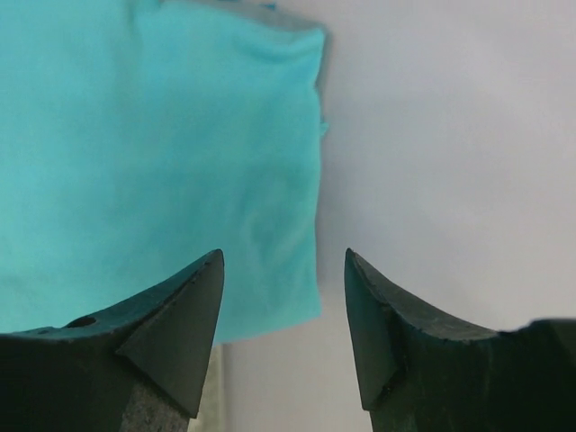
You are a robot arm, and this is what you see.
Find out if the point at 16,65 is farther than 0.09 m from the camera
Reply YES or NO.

YES

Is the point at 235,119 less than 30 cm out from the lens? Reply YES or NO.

YES

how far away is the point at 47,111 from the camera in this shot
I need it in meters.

0.17

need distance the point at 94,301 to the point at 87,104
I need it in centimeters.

10

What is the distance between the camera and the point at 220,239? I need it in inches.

9

